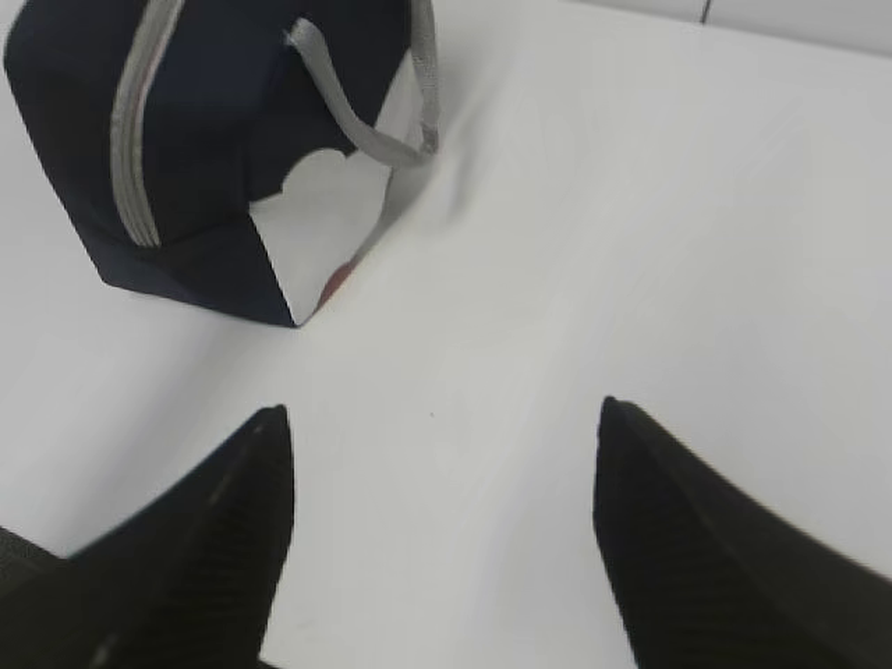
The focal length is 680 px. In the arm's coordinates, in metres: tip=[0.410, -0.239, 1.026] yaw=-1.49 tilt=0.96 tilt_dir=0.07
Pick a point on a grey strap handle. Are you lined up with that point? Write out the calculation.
Grey strap handle: pixel (336, 103)
Where the gripper would land, going straight down: (426, 625)
Offset right in the image ≈ -0.045 m
Offset up in the image ≈ 0.221 m
Image right, in the arm's axes = (cos(yaw), sin(yaw)) = (cos(-1.49), sin(-1.49)) = (0.081, -0.997)
Image up, in the arm's axes = (-sin(yaw), cos(yaw)) = (0.997, 0.081)
Move = offset right × image right + offset up × image up = -0.045 × (0.081, -0.997) + 0.221 × (0.997, 0.081) = (0.217, 0.063) m
Goal = tip + move = (0.410, -0.239) + (0.217, 0.063) = (0.627, -0.176) m
Length of the move = √(0.217² + 0.063²) = 0.226 m
Lined up (within 0.02 m)? 0.226 ≥ 0.02, so no
